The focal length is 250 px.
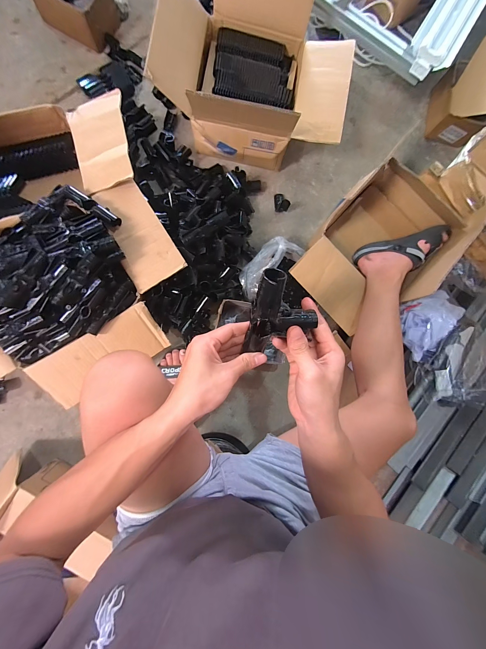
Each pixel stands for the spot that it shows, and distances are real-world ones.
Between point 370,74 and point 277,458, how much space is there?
4.073 ft

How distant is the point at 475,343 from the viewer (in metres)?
0.716

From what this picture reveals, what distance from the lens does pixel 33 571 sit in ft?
0.816

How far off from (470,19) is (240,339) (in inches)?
44.12

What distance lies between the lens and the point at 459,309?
2.378 ft

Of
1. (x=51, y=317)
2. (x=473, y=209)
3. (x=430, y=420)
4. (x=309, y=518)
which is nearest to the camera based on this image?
(x=309, y=518)

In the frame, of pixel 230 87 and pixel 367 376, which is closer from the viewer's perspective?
pixel 367 376

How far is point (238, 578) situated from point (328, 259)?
2.131 ft

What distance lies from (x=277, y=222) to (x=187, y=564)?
0.814 m

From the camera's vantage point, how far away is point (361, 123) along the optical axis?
2.861ft

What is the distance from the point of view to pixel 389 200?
799 millimetres

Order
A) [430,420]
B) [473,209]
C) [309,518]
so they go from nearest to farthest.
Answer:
[309,518], [473,209], [430,420]

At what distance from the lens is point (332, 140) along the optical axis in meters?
0.679

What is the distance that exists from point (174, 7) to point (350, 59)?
45.3 cm

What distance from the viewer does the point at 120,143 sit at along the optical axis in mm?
608

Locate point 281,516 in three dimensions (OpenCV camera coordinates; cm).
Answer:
(7.1, 35.1, 46.5)

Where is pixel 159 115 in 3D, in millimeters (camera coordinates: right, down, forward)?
(-257, -646, 786)

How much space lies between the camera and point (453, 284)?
0.802m

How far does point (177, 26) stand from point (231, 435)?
41.94 inches

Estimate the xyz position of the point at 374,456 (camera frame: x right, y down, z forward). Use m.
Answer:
(0.271, 0.271, 0.523)

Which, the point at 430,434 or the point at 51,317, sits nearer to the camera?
the point at 51,317

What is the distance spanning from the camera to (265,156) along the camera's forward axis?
0.752 metres
